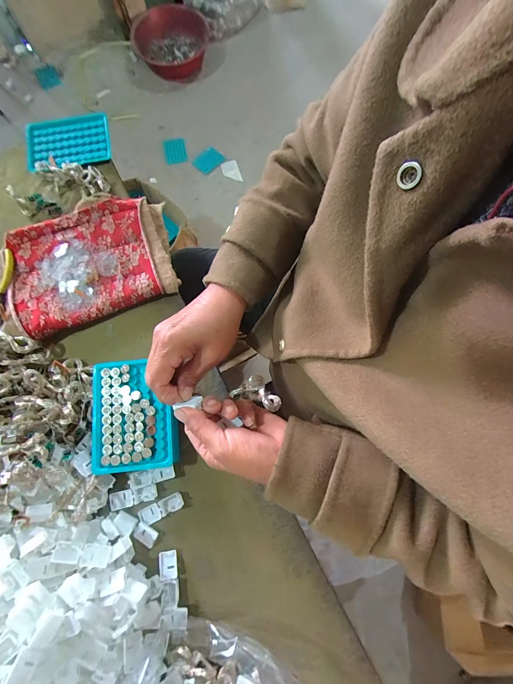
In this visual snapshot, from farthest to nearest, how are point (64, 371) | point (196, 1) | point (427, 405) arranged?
point (196, 1), point (64, 371), point (427, 405)

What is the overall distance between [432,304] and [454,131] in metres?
0.082

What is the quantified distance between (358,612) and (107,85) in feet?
7.783

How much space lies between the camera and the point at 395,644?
906 mm

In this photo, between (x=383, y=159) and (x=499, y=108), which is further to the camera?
(x=383, y=159)

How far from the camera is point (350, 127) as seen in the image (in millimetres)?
187

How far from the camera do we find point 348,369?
238mm

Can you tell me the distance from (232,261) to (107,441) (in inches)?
10.02

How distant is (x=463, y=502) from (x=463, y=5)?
245 millimetres

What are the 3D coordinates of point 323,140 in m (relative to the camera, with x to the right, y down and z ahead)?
(0.063, -0.188, 0.268)

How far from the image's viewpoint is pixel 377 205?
143 millimetres

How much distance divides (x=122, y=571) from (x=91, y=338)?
280 millimetres

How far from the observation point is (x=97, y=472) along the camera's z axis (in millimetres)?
333

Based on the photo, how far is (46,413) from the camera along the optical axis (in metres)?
0.353

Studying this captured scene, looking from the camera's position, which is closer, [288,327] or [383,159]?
[383,159]

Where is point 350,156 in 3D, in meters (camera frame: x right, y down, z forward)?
(0.062, -0.124, 0.191)

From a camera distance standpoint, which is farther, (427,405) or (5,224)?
(5,224)

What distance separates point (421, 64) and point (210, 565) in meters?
0.472

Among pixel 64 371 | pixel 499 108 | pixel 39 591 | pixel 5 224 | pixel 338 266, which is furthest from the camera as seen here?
pixel 5 224

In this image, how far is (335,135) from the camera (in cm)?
25.3

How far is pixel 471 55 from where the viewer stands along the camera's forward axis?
0.105m

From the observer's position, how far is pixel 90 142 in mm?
462

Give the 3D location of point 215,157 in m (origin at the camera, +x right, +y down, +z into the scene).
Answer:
(-0.185, -0.827, 1.288)
